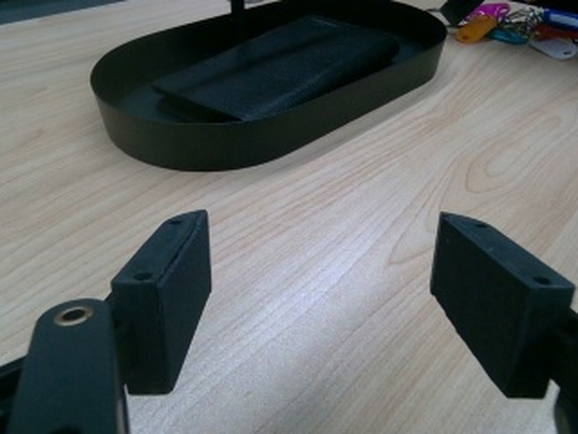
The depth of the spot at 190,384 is 13.7 cm.
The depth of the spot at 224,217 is 19.8 cm.
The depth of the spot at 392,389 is 13.8 cm.
